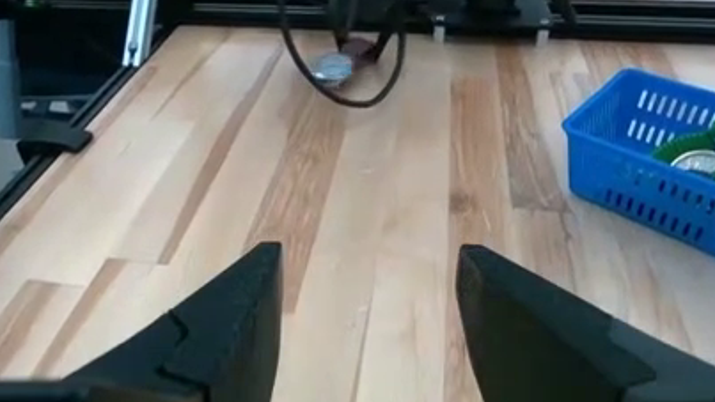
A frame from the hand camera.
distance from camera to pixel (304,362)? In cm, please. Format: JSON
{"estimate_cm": 31.6}
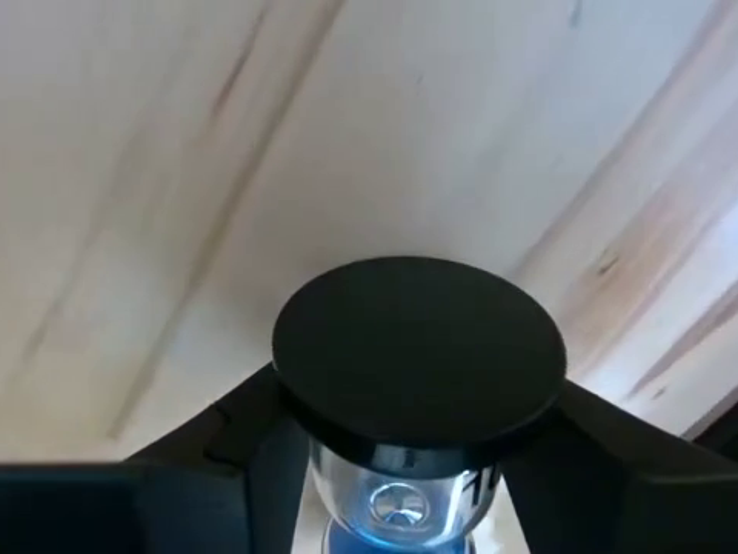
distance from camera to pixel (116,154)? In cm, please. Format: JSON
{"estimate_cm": 7.7}
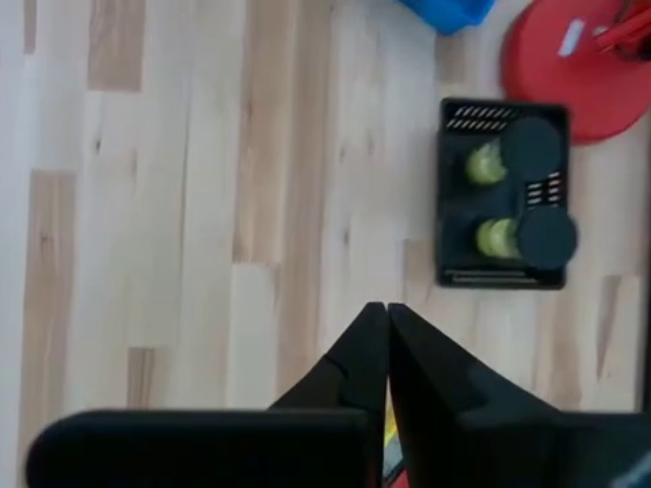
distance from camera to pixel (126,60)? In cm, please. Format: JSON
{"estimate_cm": 39.4}
